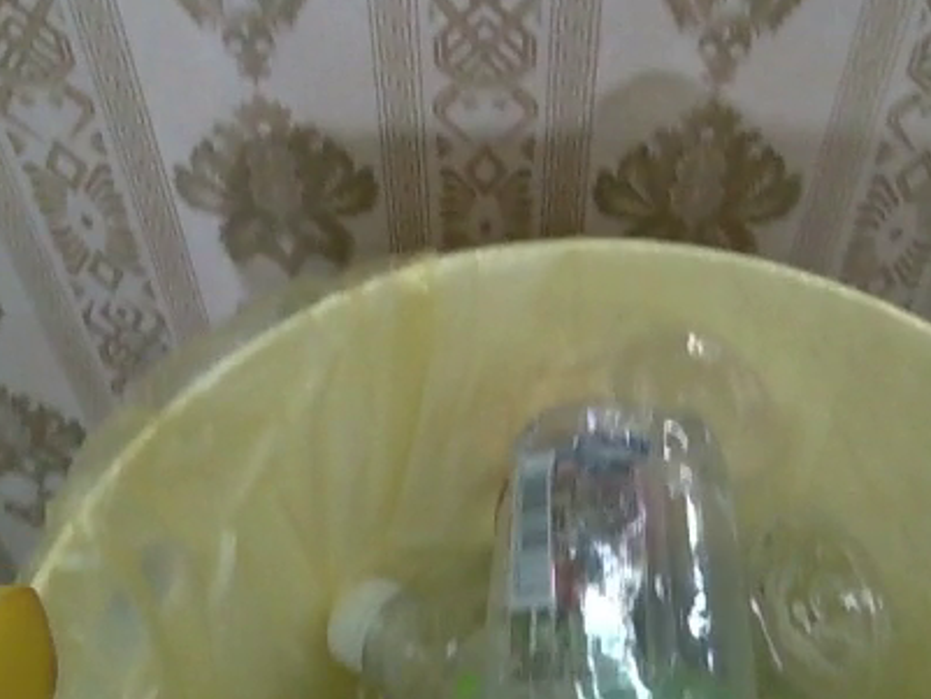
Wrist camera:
Query: Would you say the yellowish bag located at [200, 500] or the white-capped bottle located at [365, 628] is closer to the gripper's fingertips?
Result: yellowish bag
Query: Is the bin located at [432, 316] more than 40 cm distant from the gripper fingertips along a straight line? True or false?
Result: false
